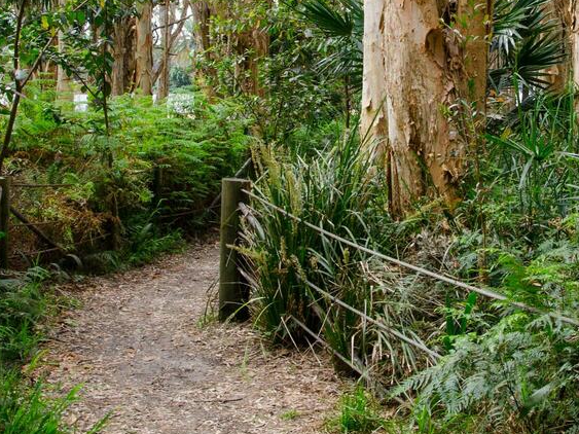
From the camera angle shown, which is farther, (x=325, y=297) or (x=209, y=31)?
(x=209, y=31)

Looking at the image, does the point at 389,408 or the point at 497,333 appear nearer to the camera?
the point at 497,333

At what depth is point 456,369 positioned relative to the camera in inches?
163

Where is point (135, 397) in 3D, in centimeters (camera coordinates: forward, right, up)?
(547, -87, -103)

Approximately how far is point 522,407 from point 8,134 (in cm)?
303

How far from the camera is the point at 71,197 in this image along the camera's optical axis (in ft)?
26.7

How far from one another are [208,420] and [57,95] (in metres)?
4.98

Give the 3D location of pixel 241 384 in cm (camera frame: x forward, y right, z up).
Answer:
(565, -28, -100)

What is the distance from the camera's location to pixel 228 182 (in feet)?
22.9

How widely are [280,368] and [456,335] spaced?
1617 mm

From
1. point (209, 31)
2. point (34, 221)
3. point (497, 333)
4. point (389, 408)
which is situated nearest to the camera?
point (497, 333)

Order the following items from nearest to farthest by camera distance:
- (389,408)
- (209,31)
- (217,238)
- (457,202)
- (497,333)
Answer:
(497,333)
(389,408)
(457,202)
(217,238)
(209,31)

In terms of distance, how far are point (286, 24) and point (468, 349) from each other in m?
6.30

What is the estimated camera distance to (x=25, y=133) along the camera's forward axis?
318 inches

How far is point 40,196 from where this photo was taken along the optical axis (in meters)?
8.16

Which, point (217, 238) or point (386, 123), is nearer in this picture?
point (386, 123)

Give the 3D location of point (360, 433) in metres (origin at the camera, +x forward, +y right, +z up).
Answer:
(4.78, 0.38, -1.11)

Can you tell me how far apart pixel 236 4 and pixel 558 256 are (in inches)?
290

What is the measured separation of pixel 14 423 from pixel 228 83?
780 centimetres

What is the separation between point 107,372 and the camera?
588 cm

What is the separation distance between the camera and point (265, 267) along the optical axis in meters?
6.11

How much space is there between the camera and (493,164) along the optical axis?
6100 millimetres

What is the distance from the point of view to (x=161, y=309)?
747 cm
